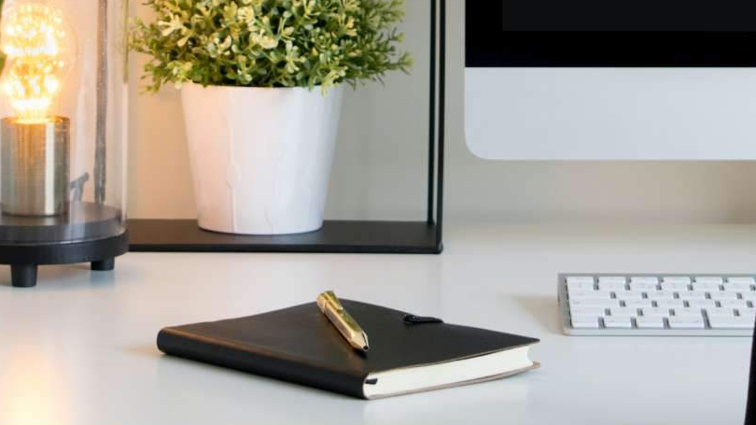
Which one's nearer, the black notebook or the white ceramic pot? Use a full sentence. Looking at the black notebook and the white ceramic pot, the camera sits closer to the black notebook.
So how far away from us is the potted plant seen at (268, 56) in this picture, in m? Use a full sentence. The image puts the potted plant seen at (268, 56) at a depth of 1.61 m.
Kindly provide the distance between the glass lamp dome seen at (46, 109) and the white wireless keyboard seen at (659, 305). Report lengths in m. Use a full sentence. The real-world distance between the glass lamp dome seen at (46, 109) and the white wireless keyboard seen at (659, 305) is approximately 0.42 m.
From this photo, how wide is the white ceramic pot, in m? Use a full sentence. To grasp the white ceramic pot, the gripper must open about 0.10 m.
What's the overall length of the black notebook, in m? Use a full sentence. The length of the black notebook is about 0.20 m.
